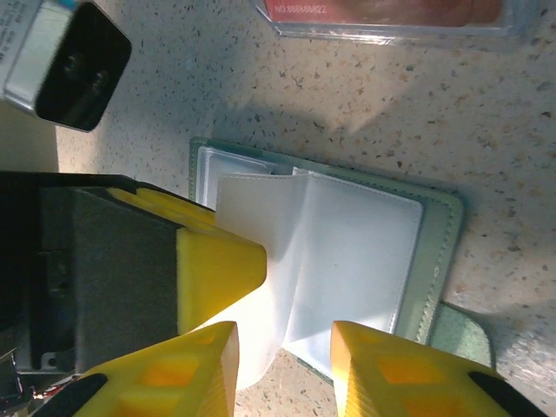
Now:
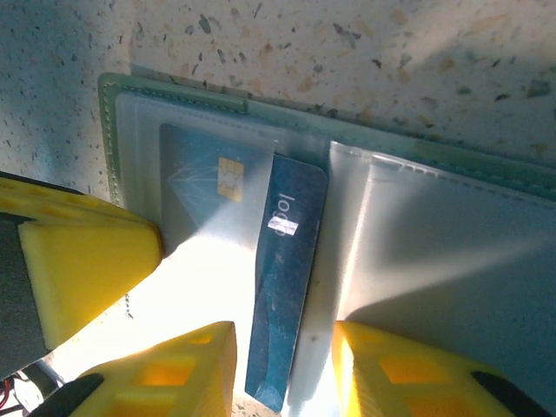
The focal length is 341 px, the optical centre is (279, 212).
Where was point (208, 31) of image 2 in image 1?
[258, 121]
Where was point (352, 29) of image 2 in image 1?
[321, 125]
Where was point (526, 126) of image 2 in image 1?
[388, 169]
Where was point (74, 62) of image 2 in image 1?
[186, 132]
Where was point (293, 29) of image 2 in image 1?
[296, 123]
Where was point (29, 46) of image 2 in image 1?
[162, 122]
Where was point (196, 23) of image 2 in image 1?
[253, 117]
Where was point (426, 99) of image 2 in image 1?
[351, 156]
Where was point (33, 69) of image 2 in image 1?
[161, 135]
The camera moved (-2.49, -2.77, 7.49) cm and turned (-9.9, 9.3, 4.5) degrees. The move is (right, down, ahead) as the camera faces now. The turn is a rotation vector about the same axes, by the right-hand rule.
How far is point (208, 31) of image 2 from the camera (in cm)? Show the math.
In image 1: (258, 121)
Lens distortion: small
Corrected for the turn = (258, 121) rotated by (9.9, -9.3, -4.5) degrees = (188, 55)
Shift in y = 55 - 31 = 24 px
Pixels from centre = 55 - 212 = -157 px
Depth = (focal length × move down - pixels from centre × move ahead) / shift = (341 × (-2.77) - (-157) × 7.49) / 24 = (-944.57 - (-1175.93)) / 24 = 231.36 / 24 = 9.6 cm
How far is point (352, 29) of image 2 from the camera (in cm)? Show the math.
In image 1: (321, 125)
Lens distortion: small
Corrected for the turn = (321, 125) rotated by (9.9, -9.3, -4.5) degrees = (256, 58)
Shift in x = 256 - 352 = -96 px
Pixels from centre = 256 - 279 = -23 px
Depth = (focal length × move right - pixels from centre × move ahead) / shift = (341 × (-2.49) - (-23) × 7.49) / (-96) = (-849.09 - (-172.27)) / (-96) = -676.82 / (-96) = 7.1 cm
